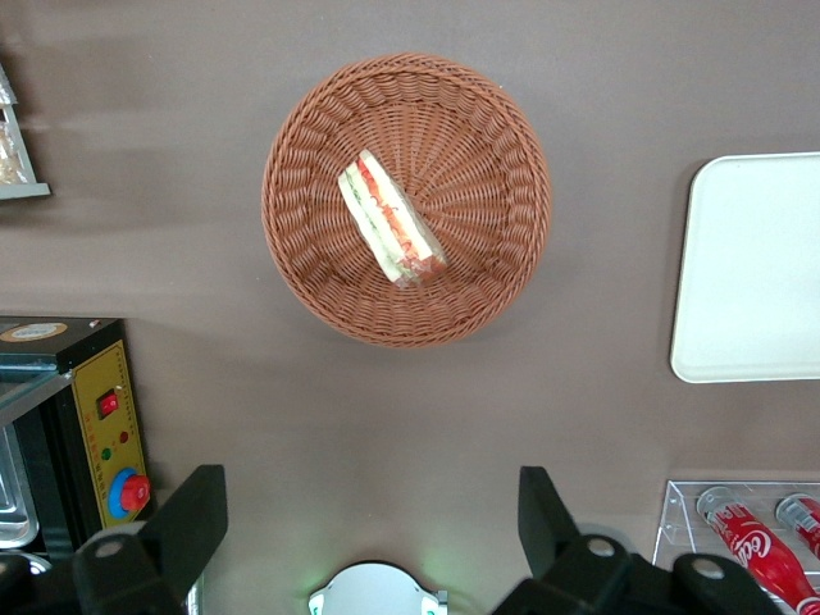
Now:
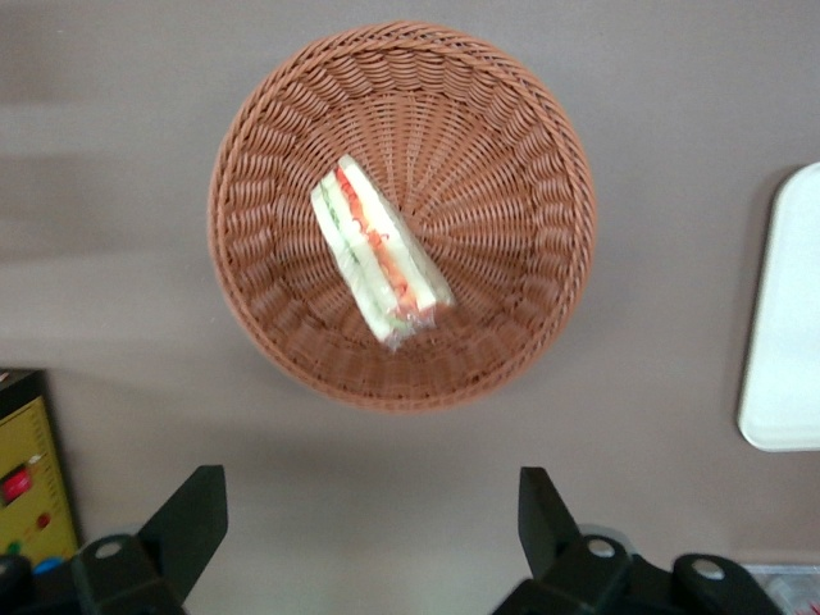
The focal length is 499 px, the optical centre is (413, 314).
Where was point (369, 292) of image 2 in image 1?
[384, 248]
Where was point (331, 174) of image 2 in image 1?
[353, 164]
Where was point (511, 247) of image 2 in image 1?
[490, 221]
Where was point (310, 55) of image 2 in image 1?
[341, 76]
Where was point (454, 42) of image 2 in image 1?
[445, 68]
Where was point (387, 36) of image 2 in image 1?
[397, 63]
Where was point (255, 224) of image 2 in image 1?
[295, 202]
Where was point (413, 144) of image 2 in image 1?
[415, 141]
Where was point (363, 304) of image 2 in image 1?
[379, 256]
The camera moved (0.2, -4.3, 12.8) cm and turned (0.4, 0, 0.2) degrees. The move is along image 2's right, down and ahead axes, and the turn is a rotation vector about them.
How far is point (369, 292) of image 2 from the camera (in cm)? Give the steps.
In image 1: (384, 248)
Lens distortion: small
Corrected for the turn = (384, 248) rotated by (-0.4, 0, -0.2) degrees = (384, 252)
Disparity in y = 252 − 292 = -40 px
Pixels from centre = 252 − 314 = -62 px
Depth = (focal length × move down − pixels from centre × move ahead) / disparity = (499 × (-4.3) − (-62) × 12.8) / (-40) = (-2145.7 − (-793.6)) / (-40) = -1352.1 / (-40) = 33.8 cm
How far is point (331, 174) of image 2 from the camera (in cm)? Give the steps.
In image 1: (353, 164)
Lens distortion: small
Corrected for the turn = (353, 164) rotated by (-0.4, 0, -0.2) degrees = (353, 168)
Disparity in x = 353 − 331 = 22 px
Pixels from centre = 353 − 413 = -60 px
Depth = (focal length × move right − pixels from centre × move ahead) / disparity = (499 × 0.2 − (-60) × 12.8) / 22 = (99.8 − (-768)) / 22 = 867.8 / 22 = 39.4 cm
